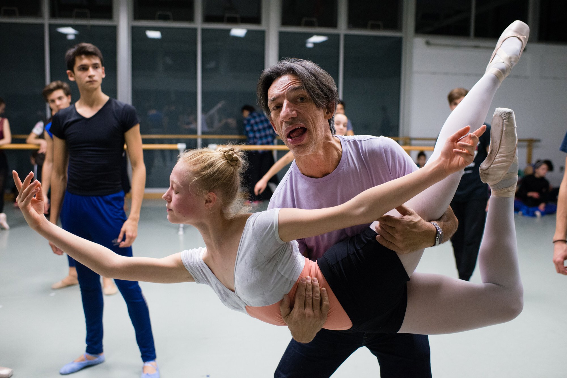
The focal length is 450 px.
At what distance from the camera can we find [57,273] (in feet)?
12.6

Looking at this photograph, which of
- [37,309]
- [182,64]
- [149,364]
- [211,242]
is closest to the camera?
[211,242]

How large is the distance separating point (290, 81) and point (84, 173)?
1.38 m

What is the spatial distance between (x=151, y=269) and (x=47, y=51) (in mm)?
7962

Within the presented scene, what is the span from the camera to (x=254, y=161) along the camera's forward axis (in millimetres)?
8008

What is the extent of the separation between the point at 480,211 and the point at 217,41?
6.44 metres

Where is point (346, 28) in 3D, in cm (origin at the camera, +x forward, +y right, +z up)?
(865, 120, 307)

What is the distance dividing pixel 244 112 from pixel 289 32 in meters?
1.84

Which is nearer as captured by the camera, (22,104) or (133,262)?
(133,262)

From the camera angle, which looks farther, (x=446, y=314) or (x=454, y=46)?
(x=454, y=46)

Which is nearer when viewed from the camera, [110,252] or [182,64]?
[110,252]

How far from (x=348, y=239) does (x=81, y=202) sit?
149 cm

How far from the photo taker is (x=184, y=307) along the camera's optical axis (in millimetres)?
3158

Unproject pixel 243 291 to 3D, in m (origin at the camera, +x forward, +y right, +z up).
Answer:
(1.33, -0.12, -0.30)

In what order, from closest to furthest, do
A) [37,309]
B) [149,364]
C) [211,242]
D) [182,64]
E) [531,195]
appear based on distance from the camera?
[211,242]
[149,364]
[37,309]
[531,195]
[182,64]

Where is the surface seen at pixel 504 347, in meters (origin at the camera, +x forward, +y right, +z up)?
(2.59, 1.26, -0.91)

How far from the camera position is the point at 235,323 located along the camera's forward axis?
2902 mm

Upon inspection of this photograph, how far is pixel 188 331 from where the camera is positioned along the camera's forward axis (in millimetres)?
2797

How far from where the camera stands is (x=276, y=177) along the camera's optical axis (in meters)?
7.95

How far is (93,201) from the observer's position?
231 cm

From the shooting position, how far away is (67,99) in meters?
3.73

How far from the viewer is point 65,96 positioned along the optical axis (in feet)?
12.1

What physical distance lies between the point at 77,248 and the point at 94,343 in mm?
1222
